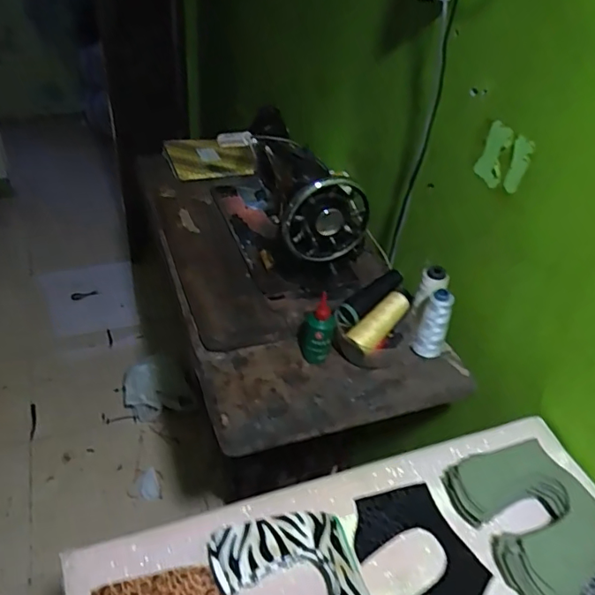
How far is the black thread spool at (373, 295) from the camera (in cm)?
83.4
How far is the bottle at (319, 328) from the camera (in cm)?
81.4
